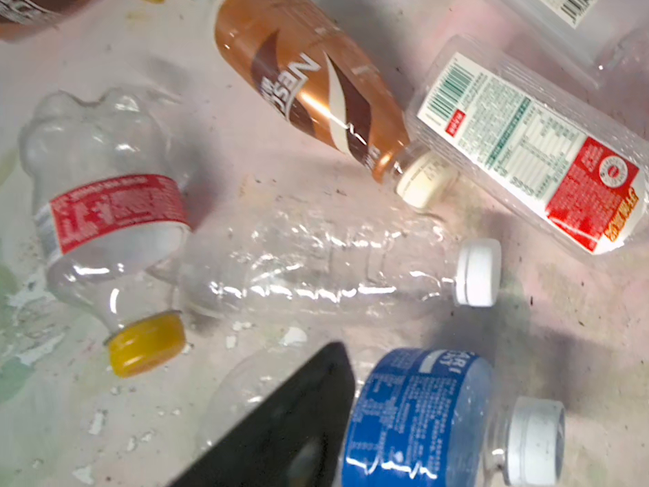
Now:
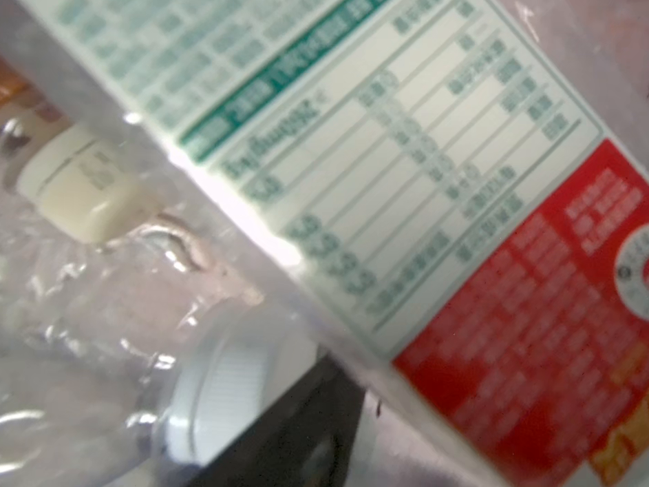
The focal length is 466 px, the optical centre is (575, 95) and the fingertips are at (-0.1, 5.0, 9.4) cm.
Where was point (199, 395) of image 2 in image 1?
[467, 264]
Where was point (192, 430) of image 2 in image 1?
[466, 285]
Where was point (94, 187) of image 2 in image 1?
[429, 180]
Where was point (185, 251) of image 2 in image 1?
[440, 227]
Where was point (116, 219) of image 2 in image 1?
[433, 195]
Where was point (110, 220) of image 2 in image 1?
[432, 194]
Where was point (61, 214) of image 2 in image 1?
[414, 194]
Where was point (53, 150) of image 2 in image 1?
[411, 170]
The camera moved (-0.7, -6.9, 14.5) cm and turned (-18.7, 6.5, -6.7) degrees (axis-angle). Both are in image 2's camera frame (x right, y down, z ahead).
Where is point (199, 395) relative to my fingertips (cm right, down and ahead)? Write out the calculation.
Same point in image 1: (467, 264)
Lens distortion: small
Without the rotation = (467, 264) rotated by (18.7, -6.5, 6.7) degrees = (407, 92)
Parallax in y = 92 − 395 = -303 px
Pixels from centre = 92 − 95 = -3 px
Depth = (focal length × move down − pixels from centre × move ahead) / parallax = (466 × (-6.9) − (-3) × 14.5) / (-303) = (-3215.4 − (-43.5)) / (-303) = -3171.9 / (-303) = 10.5 cm
Right of the camera ≈ -8.5 cm
Down from the camera ≈ 6.3 cm
From the fingertips = (right, down, depth) − fingertips = (-8.5, 6.3, 10.5) − (-0.1, 5.0, 9.4) = (-8.4, 1.3, 1.1) cm
Between the fingers? no
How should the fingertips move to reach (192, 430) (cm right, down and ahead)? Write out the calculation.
Same point in image 1: (466, 285)
Lens distortion: small
Without the rotation = (466, 285) rotated by (18.7, -6.5, 6.7) degrees = (406, 111)
Parallax in y = 111 − 430 = -319 px
Pixels from centre = 111 − 95 = 16 px
Depth = (focal length × move down − pixels from centre × move ahead) / parallax = (466 × (-6.9) − 16 × 14.5) / (-319) = (-3215.4 − 232) / (-319) = -3447.4 / (-319) = 10.8 cm
Right of the camera ≈ -9.0 cm
Down from the camera ≈ 7.2 cm
From the fingertips = (right, down, depth) − fingertips = (-9.0, 7.2, 10.8) − (-0.1, 5.0, 9.4) = (-8.9, 2.2, 1.4) cm
Between the fingers? no
